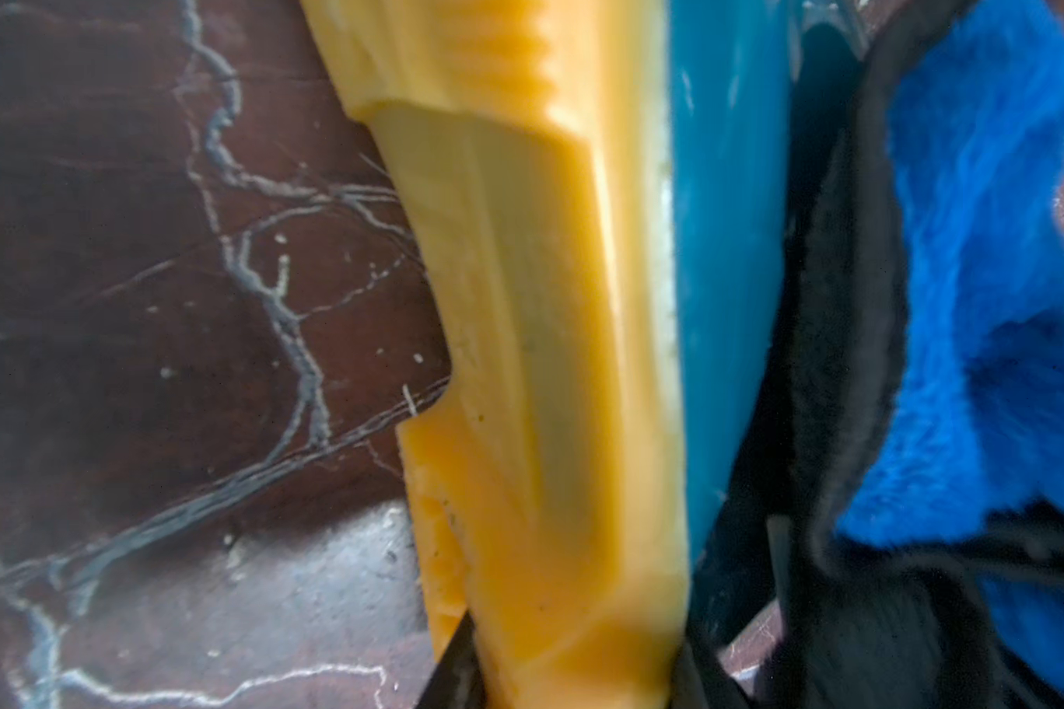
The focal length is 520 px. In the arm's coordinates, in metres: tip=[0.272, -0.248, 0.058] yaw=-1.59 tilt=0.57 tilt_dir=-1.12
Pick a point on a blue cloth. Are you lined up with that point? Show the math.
Blue cloth: pixel (1046, 406)
Going straight down, the gripper lands at: (574, 621)
Offset right in the image ≈ 0.063 m
Offset up in the image ≈ 0.040 m
Image right, in the arm's axes = (cos(yaw), sin(yaw)) = (cos(-1.59), sin(-1.59)) = (-0.019, -1.000)
Image up, in the arm's axes = (-sin(yaw), cos(yaw)) = (1.000, -0.019)
Move = offset right × image right + offset up × image up = 0.063 × (-0.019, -1.000) + 0.040 × (1.000, -0.019) = (0.039, -0.064) m
Goal = tip + move = (0.272, -0.248) + (0.039, -0.064) = (0.311, -0.312) m
Length of the move = √(0.039² + (-0.064)²) = 0.075 m
Lined up (within 0.02 m)? 0.075 ≥ 0.02, so no
